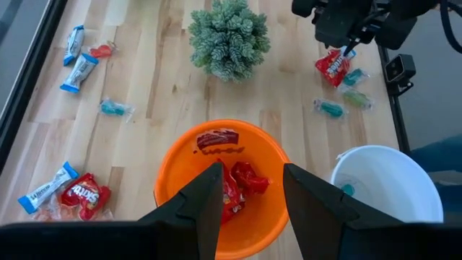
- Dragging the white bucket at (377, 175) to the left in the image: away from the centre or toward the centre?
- Toward the centre
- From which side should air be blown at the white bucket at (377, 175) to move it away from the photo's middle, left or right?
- Left
